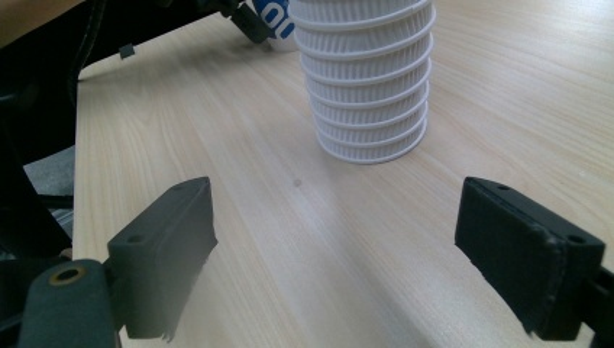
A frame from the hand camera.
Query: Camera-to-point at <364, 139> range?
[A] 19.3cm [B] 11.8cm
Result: [A] 19.3cm
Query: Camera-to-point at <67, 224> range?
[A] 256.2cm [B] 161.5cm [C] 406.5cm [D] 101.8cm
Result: [D] 101.8cm
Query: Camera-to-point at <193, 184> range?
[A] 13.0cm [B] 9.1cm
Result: [B] 9.1cm
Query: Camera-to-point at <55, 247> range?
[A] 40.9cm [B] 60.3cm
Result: [A] 40.9cm
